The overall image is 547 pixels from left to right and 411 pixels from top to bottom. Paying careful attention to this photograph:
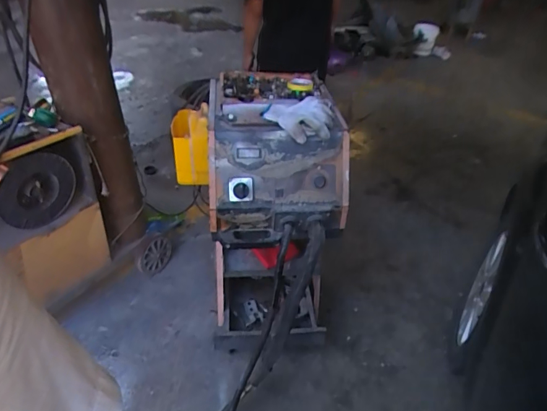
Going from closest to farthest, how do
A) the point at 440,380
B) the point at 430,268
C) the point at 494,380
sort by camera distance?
the point at 494,380 → the point at 440,380 → the point at 430,268

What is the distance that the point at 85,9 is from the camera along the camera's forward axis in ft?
3.856

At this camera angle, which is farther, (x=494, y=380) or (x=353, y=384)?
(x=353, y=384)

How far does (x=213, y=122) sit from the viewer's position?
1.084 meters

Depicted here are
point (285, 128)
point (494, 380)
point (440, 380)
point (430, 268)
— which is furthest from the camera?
point (430, 268)

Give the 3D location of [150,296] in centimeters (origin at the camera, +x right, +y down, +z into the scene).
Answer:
(-48.4, 35.7, 159.7)

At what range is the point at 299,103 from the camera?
109.1cm

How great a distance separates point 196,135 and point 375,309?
0.996 meters

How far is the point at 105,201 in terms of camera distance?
1.524 meters

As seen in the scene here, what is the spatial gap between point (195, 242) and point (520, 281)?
4.319 feet

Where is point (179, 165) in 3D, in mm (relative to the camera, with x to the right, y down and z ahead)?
(-274, -117, 1185)

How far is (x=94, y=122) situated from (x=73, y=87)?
12.0 centimetres

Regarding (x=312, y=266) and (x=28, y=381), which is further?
(x=312, y=266)

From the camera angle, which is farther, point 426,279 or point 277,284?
point 426,279

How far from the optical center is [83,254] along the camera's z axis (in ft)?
4.777

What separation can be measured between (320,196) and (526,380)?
0.762m

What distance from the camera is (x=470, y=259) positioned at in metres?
1.747

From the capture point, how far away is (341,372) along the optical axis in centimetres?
142.4

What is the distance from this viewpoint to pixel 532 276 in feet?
3.315

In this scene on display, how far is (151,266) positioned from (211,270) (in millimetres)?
252

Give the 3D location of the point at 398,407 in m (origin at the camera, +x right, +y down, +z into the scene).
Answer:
(0.413, 0.667, 1.339)

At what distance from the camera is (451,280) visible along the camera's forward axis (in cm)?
177.9

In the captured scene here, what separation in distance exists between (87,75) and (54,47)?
0.110 meters
